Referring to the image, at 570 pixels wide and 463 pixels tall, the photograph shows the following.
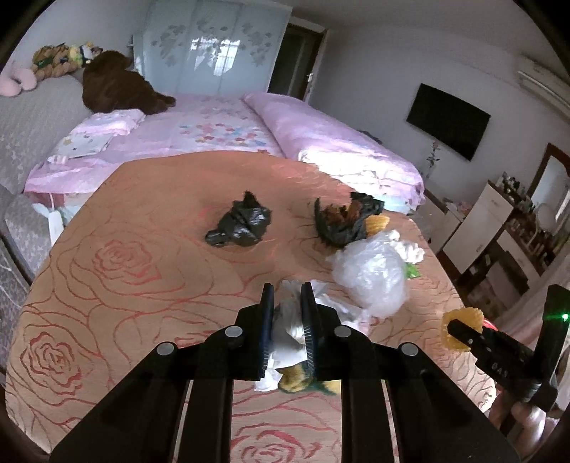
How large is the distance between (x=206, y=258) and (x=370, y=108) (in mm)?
3115

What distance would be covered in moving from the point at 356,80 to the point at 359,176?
2826 millimetres

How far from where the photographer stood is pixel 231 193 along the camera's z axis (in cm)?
31.6

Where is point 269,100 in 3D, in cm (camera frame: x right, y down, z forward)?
(-11.2, -100.2, 139.2)

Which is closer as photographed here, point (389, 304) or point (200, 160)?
point (389, 304)

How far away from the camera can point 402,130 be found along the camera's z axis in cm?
206.2

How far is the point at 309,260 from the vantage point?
25.8 cm

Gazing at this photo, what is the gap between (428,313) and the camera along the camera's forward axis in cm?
24.4

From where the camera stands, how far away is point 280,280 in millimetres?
224

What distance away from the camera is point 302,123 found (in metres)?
0.93

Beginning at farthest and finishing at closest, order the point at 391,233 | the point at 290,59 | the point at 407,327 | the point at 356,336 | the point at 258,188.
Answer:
the point at 290,59, the point at 258,188, the point at 391,233, the point at 407,327, the point at 356,336

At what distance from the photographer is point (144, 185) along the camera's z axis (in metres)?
0.27

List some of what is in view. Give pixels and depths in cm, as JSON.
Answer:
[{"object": "crumpled white paper wad", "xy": [287, 329], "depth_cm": 10.8}, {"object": "rose-patterned orange tabletop", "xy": [143, 256], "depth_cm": 19.0}]

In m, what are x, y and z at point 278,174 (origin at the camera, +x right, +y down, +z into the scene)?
(-0.014, -0.128, 0.434)

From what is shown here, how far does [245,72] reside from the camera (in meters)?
2.73

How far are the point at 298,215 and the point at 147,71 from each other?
3.73m

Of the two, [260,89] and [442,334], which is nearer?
[442,334]

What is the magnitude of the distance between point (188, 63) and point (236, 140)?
2.91 metres
